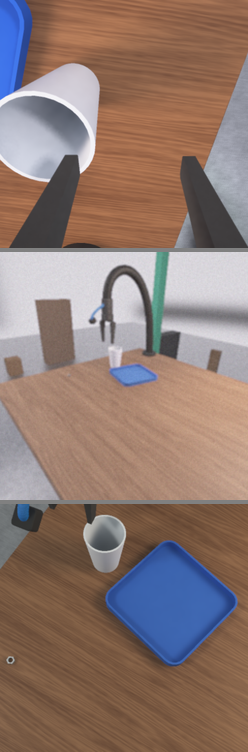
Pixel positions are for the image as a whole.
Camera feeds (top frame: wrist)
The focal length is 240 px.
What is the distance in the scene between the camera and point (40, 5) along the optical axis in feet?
0.709

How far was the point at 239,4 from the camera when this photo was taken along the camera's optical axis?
0.681 feet

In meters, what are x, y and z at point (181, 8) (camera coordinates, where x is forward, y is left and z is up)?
(0.212, -0.051, 0.102)

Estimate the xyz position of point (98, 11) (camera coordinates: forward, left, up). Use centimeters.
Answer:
(21.6, 2.3, 10.1)

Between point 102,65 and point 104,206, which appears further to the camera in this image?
point 104,206

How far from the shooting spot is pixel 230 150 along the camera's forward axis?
4.216 ft

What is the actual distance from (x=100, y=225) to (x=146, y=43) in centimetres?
26.8

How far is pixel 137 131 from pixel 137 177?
7.0 cm

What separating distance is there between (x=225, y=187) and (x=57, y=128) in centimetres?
141.5

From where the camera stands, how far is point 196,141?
10.96 inches

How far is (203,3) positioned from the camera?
8.22 inches

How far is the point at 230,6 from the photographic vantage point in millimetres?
209

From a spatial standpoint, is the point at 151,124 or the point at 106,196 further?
the point at 106,196

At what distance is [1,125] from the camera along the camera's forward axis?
171 millimetres

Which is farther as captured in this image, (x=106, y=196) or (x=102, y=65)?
(x=106, y=196)

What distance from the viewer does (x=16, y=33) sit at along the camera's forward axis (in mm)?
226

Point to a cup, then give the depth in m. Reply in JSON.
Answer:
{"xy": [47, 122], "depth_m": 0.225}

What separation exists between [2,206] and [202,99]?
31.1 cm
